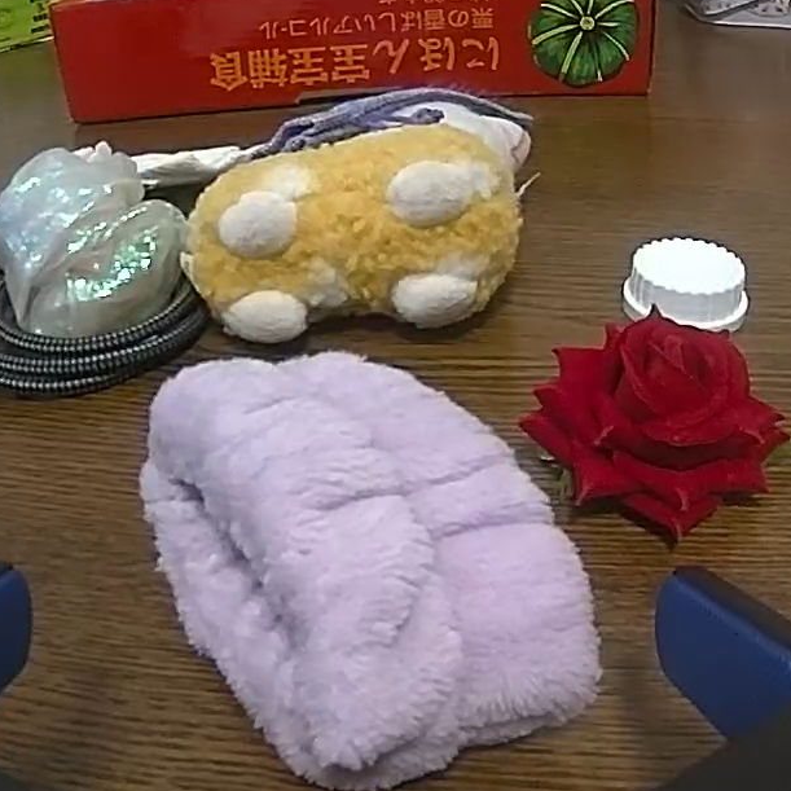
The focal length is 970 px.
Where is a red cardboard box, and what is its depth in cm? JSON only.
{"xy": [477, 4], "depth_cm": 47.0}
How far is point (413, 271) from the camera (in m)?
0.28
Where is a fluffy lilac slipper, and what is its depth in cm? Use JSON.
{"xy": [361, 553], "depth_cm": 14.9}
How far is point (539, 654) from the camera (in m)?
0.15
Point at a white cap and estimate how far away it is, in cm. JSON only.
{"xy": [685, 278], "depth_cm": 28.6}
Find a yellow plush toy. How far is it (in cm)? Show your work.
Pixel: (391, 220)
Edges: (192, 281), (516, 201)
Size in the image = √((516 − 192)² + (281 − 201)²) = 334 px
Actual size ≈ 10.0 cm
Distance from the camera = focal length × actual size / size in the image = 970 × 10.0 / 334 = 29.0 cm
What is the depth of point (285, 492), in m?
0.16
